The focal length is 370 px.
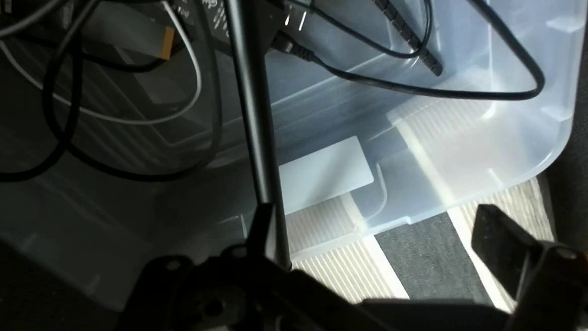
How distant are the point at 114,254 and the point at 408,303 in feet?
0.99

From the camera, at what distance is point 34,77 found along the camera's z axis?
0.997 ft

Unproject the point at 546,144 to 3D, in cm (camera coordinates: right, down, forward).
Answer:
(17.7, -1.4, 25.6)

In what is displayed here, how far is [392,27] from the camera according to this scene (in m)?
0.32

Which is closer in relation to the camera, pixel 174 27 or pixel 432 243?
pixel 174 27

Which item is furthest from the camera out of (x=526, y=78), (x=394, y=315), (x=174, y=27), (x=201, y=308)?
(x=174, y=27)

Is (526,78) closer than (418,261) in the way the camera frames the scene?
Yes

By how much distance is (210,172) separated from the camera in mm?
378

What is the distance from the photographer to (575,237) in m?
0.55

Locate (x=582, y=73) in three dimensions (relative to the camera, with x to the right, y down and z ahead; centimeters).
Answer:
(29.2, -9.3, 37.2)

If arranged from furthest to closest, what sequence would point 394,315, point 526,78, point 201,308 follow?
point 526,78 > point 201,308 > point 394,315

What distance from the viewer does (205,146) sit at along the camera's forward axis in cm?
37.1

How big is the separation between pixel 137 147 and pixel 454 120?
0.964 feet

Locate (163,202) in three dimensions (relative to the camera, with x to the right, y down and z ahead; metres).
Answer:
(-0.133, 0.038, 0.379)

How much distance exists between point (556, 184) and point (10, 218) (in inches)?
22.34

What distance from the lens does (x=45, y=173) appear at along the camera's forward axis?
28.8 cm

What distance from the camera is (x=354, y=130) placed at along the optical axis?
34.6cm

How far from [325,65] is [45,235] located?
255 mm

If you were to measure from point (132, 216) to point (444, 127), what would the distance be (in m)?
0.30

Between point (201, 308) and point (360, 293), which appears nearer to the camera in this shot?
point (201, 308)

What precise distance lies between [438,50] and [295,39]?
0.428ft

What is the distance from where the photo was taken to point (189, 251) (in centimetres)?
33.1

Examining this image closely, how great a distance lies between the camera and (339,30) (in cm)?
31.0
